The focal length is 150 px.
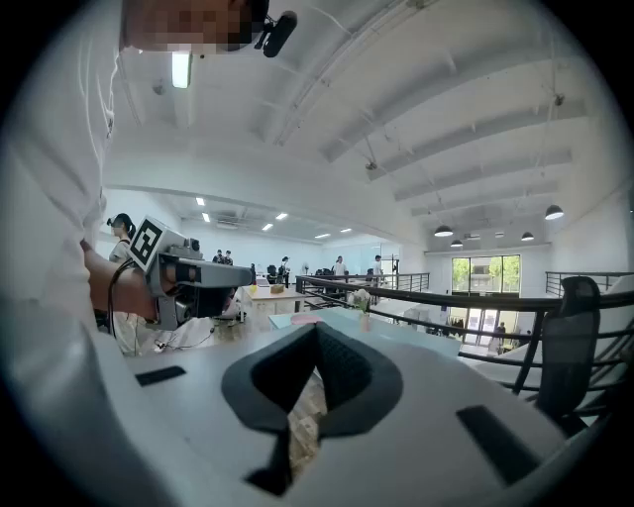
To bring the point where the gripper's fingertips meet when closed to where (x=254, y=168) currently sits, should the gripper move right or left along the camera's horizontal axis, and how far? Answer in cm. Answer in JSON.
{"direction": "left", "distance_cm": 106.2}

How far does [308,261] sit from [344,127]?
5130mm

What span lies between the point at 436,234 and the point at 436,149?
217.0 cm

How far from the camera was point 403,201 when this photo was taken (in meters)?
4.482

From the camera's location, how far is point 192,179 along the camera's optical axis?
5.758 ft

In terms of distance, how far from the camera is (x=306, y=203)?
2.846 m

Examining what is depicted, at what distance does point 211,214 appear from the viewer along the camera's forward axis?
17.479 feet

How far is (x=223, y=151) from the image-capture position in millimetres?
2002

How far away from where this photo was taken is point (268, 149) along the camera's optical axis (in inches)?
94.74

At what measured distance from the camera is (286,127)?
2.002 m

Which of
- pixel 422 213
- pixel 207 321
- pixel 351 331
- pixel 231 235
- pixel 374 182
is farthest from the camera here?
pixel 231 235

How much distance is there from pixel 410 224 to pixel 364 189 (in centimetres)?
297.8

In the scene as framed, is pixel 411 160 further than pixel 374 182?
No

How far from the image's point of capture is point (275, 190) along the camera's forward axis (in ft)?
8.201

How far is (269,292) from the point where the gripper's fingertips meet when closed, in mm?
2292

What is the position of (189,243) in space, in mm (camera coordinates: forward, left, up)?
(196, 200, 9)

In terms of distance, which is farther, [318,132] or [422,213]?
[422,213]

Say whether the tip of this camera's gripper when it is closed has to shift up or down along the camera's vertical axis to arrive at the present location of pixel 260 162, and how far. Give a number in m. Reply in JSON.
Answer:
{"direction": "up", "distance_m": 1.589}

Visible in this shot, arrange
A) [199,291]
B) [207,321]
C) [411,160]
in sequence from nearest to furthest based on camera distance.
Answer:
[199,291], [207,321], [411,160]

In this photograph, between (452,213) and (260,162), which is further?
(452,213)

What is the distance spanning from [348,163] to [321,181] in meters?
0.896

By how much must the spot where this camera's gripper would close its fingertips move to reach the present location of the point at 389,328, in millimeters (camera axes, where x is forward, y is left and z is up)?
(875, -565, -546)

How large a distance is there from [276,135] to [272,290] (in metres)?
2.690

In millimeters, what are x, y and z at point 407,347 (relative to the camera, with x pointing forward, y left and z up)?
(682, -524, -561)

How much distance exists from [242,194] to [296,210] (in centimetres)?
100.7

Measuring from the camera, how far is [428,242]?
6.110m

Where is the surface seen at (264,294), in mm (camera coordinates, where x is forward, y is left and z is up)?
(2015, 740, -651)
